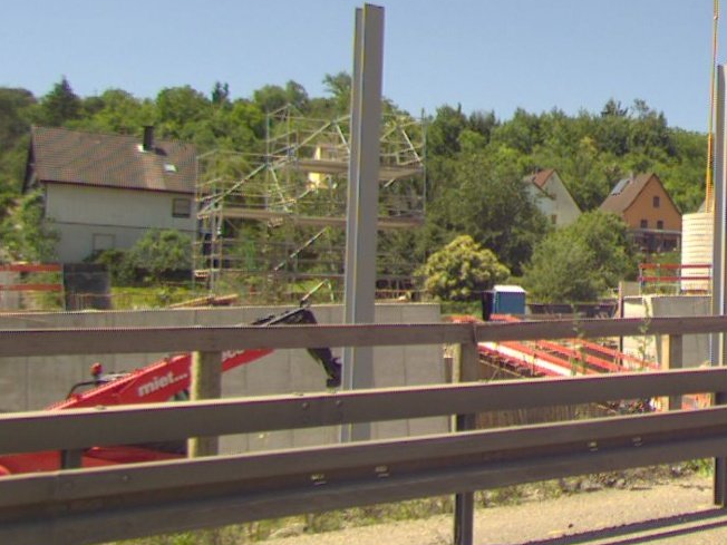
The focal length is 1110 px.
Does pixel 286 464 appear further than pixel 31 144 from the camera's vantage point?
No

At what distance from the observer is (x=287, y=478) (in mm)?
20161

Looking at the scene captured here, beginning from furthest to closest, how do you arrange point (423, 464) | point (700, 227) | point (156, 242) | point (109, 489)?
1. point (156, 242)
2. point (700, 227)
3. point (423, 464)
4. point (109, 489)

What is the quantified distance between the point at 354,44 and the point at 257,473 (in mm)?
10524

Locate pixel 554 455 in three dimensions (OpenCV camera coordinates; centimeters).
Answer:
(597, 556, 3451)

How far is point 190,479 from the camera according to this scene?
19.6 metres

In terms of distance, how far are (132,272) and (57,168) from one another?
852cm

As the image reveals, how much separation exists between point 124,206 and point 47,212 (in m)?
4.84

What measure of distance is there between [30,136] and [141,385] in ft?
230

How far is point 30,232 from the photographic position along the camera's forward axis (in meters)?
81.9

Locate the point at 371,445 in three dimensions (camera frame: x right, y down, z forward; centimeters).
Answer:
(12, 160, 1097)

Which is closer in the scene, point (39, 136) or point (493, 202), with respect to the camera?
point (493, 202)

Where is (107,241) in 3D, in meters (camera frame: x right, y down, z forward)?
(-17.28, -2.13, 84.41)

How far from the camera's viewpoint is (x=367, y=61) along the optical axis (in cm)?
1109

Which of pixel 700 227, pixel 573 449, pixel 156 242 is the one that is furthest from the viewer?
pixel 156 242

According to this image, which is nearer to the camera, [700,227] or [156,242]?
[700,227]

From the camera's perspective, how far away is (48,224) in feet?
272

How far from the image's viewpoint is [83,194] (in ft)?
275

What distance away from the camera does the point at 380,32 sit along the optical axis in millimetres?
11118

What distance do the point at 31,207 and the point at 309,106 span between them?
45.3 metres

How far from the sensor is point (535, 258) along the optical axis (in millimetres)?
70963

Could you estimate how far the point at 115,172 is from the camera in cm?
8572

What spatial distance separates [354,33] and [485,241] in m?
69.2
